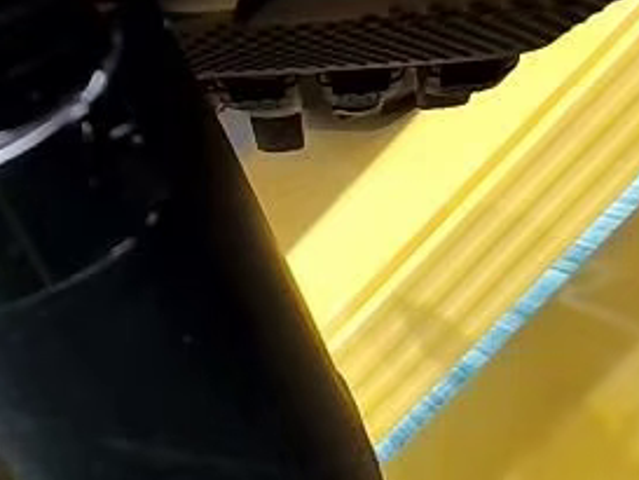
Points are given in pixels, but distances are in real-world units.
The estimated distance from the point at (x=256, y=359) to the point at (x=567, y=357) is 62.3 cm.
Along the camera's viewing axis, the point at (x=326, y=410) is 6.7 cm out.
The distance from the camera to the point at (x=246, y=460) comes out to 6.3 cm.
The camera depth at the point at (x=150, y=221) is 5.4 cm.
